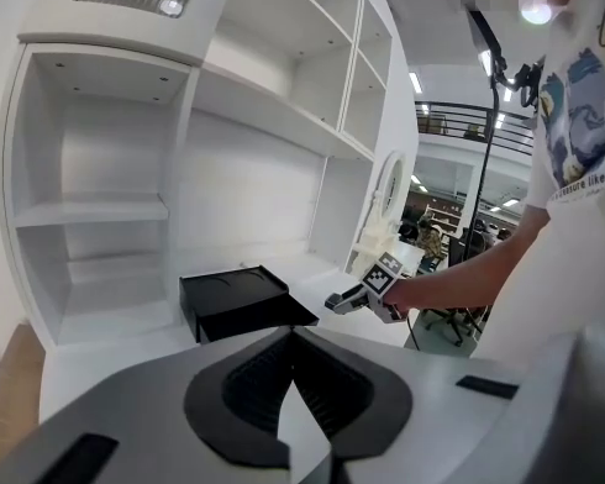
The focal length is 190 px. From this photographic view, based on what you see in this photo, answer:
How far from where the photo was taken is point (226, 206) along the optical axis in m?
0.586

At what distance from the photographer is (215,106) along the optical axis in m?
0.380

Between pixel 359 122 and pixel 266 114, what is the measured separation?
488 mm

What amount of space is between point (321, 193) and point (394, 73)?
1.237 meters

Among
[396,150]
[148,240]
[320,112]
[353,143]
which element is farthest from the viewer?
[396,150]

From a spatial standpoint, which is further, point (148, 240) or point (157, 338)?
point (148, 240)

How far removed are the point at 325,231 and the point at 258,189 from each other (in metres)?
0.404

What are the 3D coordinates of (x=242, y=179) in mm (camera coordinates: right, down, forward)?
(-202, -212, 593)

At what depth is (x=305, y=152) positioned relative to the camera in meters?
0.752

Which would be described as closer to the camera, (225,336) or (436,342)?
(225,336)

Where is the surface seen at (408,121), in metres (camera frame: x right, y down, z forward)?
(1.071, -1.191, 1.537)

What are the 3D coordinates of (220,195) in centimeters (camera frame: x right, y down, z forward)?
(-26.3, -14.9, 55.6)

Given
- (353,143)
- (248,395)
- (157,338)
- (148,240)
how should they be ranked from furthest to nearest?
(353,143)
(148,240)
(157,338)
(248,395)

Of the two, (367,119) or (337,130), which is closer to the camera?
(337,130)

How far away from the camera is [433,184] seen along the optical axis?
3888 millimetres

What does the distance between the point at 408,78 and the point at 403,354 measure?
2221 millimetres

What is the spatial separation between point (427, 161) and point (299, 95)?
4420mm

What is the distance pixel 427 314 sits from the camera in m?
2.053

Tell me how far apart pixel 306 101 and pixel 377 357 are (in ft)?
2.312

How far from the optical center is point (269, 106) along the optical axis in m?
0.363

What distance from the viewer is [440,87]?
2.868 m

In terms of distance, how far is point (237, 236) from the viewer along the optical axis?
0.656 m

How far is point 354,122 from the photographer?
720 mm
